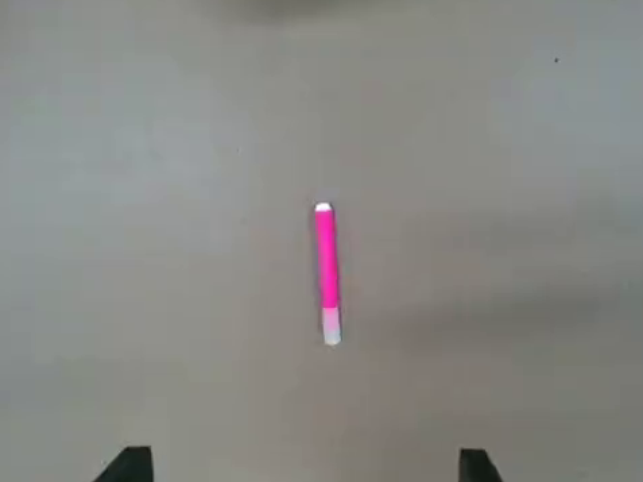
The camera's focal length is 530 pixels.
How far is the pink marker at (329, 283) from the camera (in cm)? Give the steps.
Actual size ≈ 13.3 cm
Edges: (324, 202), (333, 344)
Size in the image = √((333 − 324)² + (344 − 202)²) = 142 px
Depth = focal length × actual size ÷ size in the image = 530 × 13.3 ÷ 142 = 49.6 cm
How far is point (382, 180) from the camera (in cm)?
48.3
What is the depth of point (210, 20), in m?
0.457
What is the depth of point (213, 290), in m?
0.500
